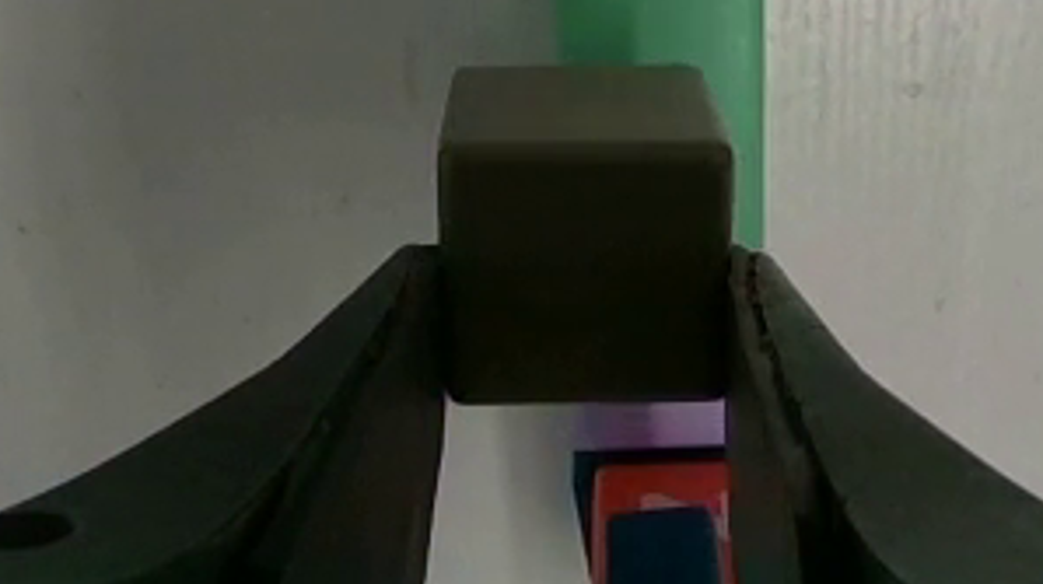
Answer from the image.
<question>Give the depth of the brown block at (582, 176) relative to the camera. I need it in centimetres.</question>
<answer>13.6 cm.</answer>
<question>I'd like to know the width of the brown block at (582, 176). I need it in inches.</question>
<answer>1.1 in.</answer>
